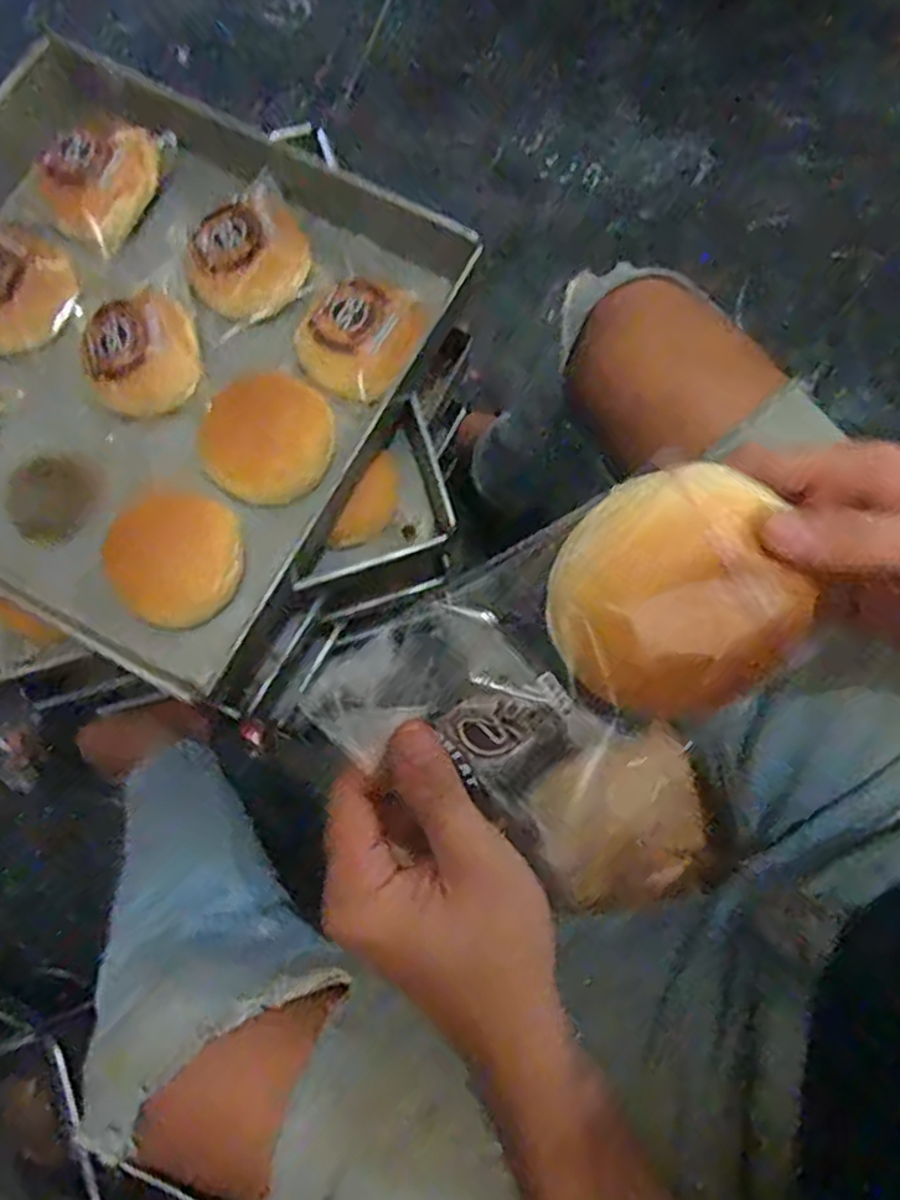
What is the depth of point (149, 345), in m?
0.55
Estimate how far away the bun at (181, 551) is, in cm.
56.0
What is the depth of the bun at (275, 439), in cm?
56.6
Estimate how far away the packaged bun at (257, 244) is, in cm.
59.8
